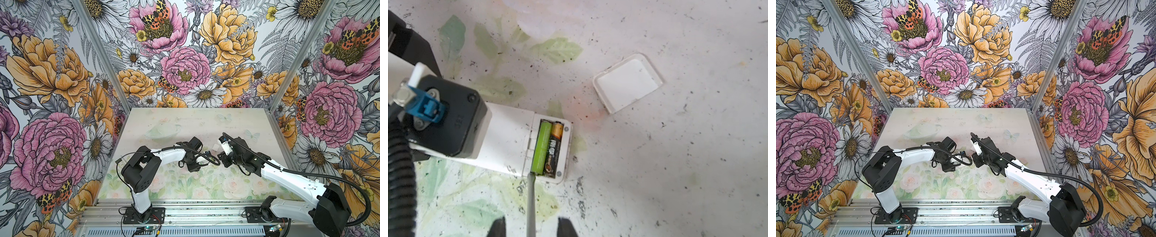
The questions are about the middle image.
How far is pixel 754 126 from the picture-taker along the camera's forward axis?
0.25 metres

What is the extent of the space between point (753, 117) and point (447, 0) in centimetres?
32.3

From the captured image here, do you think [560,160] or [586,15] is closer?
[560,160]

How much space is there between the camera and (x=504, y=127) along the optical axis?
0.21m

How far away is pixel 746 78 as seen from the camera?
257 mm

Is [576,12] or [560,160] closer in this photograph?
[560,160]

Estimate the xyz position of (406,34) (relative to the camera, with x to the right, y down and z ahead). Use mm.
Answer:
(-119, -54, 148)

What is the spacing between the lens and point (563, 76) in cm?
24.3

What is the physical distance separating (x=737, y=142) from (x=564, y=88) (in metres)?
0.15

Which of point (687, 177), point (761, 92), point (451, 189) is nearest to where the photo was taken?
point (451, 189)

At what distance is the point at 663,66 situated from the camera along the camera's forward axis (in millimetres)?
254

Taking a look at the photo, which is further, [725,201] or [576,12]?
[576,12]

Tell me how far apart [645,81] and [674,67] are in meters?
0.03

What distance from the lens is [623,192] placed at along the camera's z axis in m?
0.23

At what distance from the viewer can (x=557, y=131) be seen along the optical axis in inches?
8.56

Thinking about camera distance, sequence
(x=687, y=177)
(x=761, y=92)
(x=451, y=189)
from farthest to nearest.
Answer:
(x=761, y=92), (x=687, y=177), (x=451, y=189)

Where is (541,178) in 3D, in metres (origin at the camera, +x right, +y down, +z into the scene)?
(-0.034, 0.049, 0.223)

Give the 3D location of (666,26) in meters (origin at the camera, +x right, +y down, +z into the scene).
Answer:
(0.086, -0.088, 0.262)

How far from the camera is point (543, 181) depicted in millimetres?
224

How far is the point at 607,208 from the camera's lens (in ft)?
0.74

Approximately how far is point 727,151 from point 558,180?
14.6 cm

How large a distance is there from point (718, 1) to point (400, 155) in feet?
1.00

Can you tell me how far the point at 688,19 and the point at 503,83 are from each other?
0.20 m
